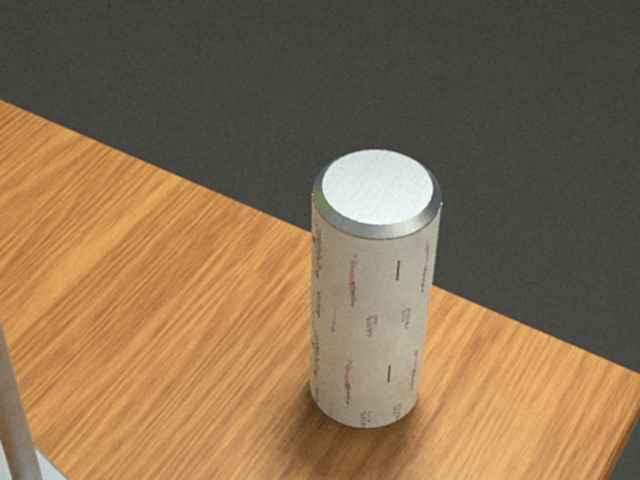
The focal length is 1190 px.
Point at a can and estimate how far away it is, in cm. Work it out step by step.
Position in the image: (371, 285)
Endpoints: (311, 288), (430, 290)
Size in the image = √((430 - 311)² + (290 - 288)²) = 119 px
Physical size ≈ 5.1 cm
Distance = focal length · physical size / size in the image = 1190 · 5.1 / 119 = 51.0 cm
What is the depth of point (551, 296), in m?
1.578
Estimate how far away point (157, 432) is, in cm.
56.2
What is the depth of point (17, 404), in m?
0.481
